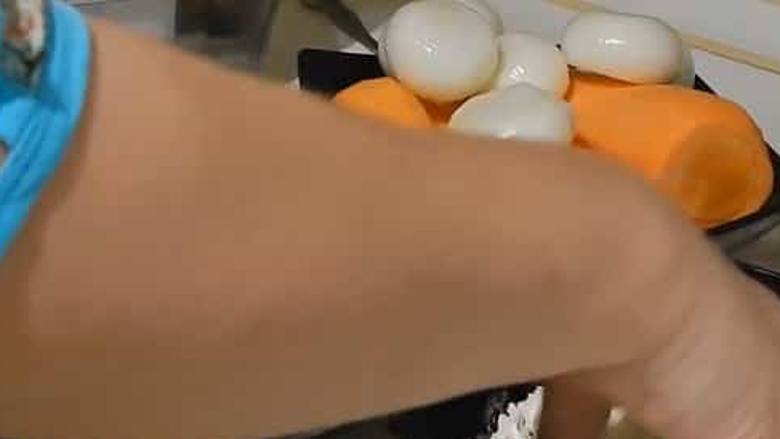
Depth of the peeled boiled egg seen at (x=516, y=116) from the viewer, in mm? around 1117mm
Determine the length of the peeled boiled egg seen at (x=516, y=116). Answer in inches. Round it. around 2in
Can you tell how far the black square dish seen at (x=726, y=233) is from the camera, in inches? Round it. around 44in
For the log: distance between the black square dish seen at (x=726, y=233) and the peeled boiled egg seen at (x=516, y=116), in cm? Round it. around 10cm
